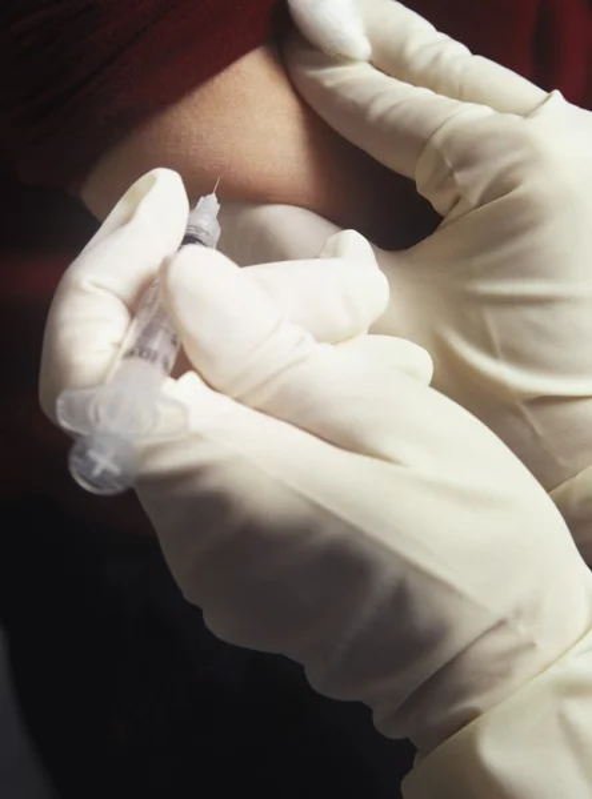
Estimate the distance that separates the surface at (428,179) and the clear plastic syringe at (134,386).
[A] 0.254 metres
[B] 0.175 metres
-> [B] 0.175 metres
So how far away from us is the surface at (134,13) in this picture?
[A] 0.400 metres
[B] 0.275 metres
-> [A] 0.400 metres
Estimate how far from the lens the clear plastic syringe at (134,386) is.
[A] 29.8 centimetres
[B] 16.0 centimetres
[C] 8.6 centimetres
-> [A] 29.8 centimetres
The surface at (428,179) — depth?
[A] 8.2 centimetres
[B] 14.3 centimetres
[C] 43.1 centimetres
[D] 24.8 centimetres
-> [C] 43.1 centimetres
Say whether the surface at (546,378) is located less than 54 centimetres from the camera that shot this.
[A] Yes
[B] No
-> [A] Yes
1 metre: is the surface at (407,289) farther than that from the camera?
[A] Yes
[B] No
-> [B] No
